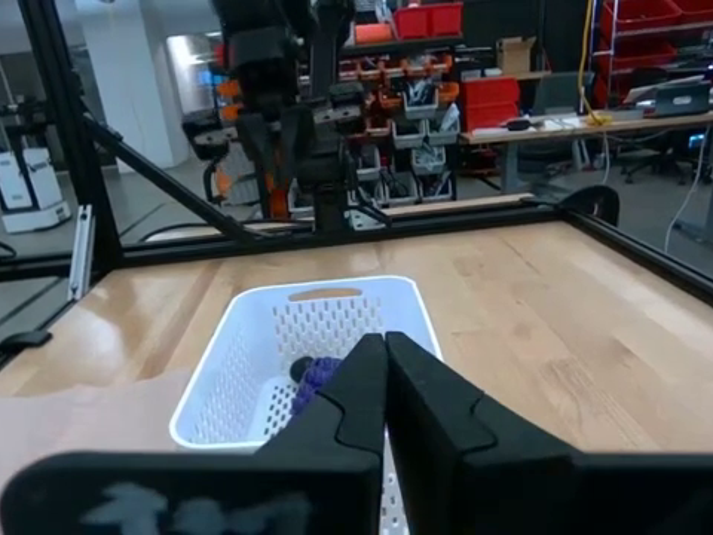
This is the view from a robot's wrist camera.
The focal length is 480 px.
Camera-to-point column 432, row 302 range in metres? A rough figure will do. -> Its depth is about 0.6 metres.
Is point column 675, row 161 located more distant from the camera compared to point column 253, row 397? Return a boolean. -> True
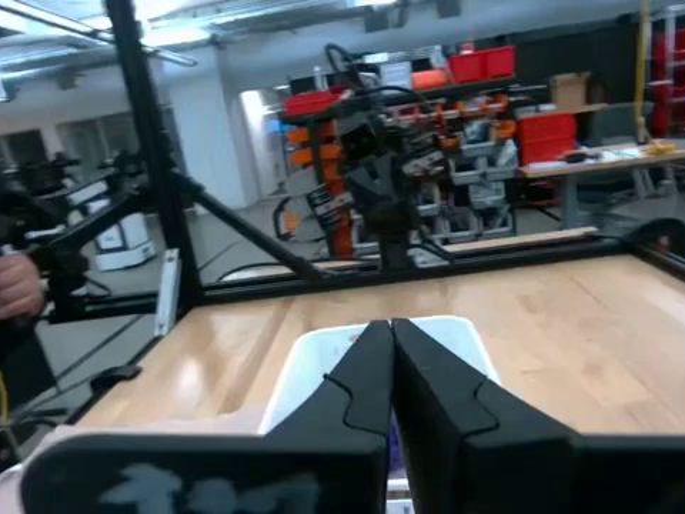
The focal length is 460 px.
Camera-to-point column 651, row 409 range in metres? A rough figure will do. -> Its depth is about 0.4 metres.
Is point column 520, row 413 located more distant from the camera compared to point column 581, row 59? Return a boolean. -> False
